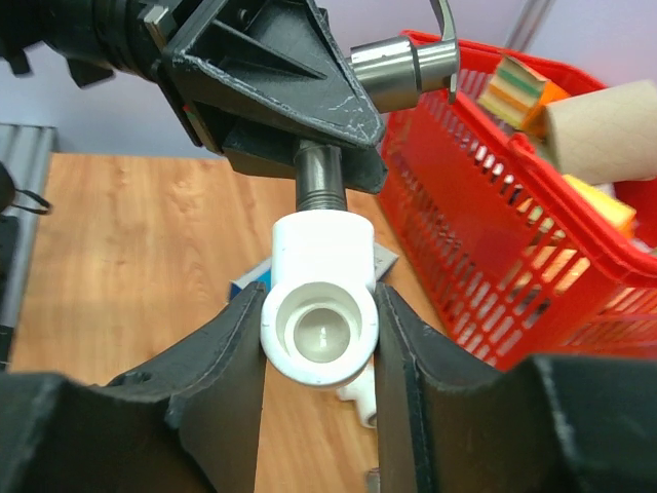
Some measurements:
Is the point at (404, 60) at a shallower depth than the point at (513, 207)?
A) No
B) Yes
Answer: B
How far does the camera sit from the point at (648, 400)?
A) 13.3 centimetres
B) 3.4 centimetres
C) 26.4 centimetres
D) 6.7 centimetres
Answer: B
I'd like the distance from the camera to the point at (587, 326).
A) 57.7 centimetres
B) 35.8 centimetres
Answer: B
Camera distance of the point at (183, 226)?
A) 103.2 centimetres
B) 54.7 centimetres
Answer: B
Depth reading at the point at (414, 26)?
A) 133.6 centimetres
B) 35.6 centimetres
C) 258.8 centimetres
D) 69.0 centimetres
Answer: D
